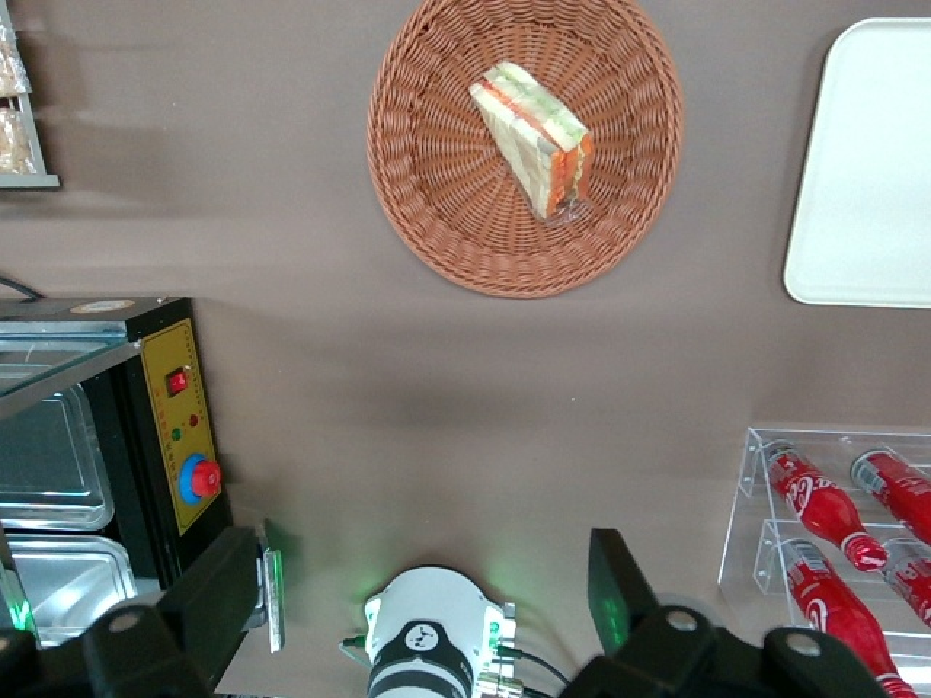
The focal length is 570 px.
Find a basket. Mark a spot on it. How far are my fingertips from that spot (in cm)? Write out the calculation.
Where the fingertips would meet: pixel (427, 537), depth ≈ 16.3 cm
Basket: pixel (438, 217), depth ≈ 59.2 cm
Ahead = object depth - fingertip depth = 59.2 - 16.3 = 42.9 cm
Right of the fingertips ≈ -2.0 cm
Down from the fingertips ≈ -19.8 cm
Straight-line distance = √(ahead² + right² + down²) = √(42.9² + (-2.0)² + (-19.8)²) = 47.3 cm
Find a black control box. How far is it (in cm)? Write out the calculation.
Location: (169, 422)
Edges: (91, 298), (143, 577)
Apparent size = √((143 - 91)² + (577 - 298)²) = 284 px
Actual size ≈ 31.6 cm
Distance from the camera = focal length · actual size / apparent size = 570 · 31.6 / 284 = 63.4 cm
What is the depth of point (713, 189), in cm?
57.3
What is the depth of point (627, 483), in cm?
68.6
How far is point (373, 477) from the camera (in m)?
0.711
